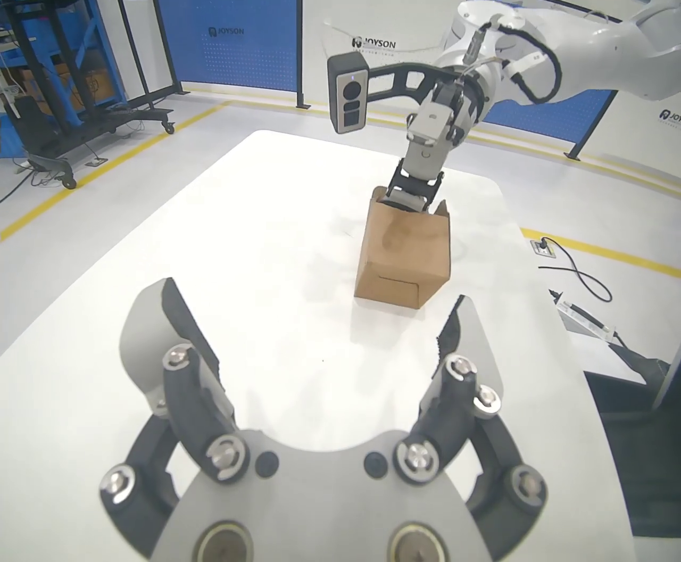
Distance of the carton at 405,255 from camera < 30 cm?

Yes.

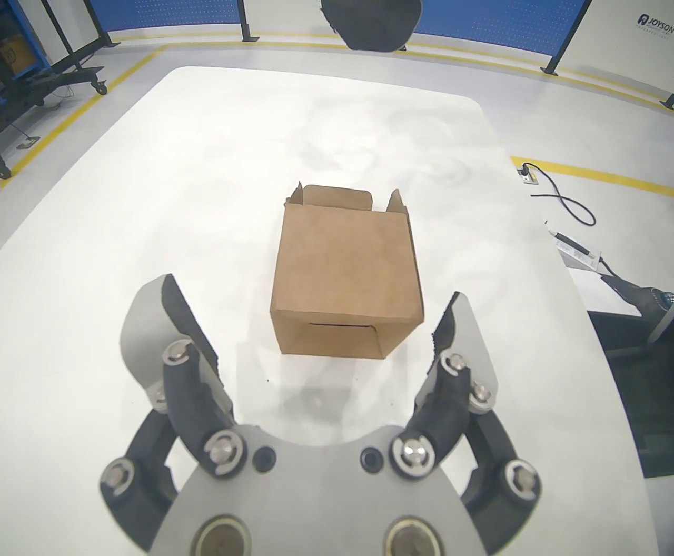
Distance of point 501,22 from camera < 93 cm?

No.

